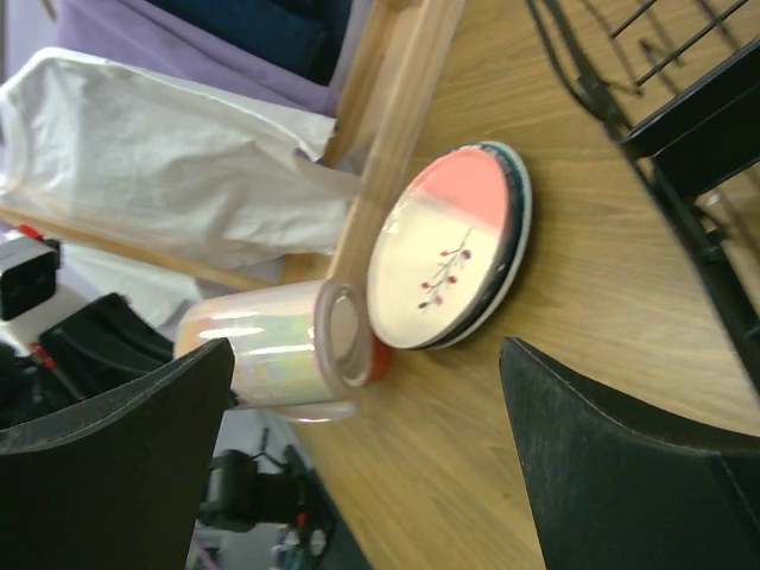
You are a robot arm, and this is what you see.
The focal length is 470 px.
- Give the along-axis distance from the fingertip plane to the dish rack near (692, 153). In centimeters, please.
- About 11.1 centimeters, forward only.
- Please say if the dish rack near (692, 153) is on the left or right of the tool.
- Right, judging by the image.
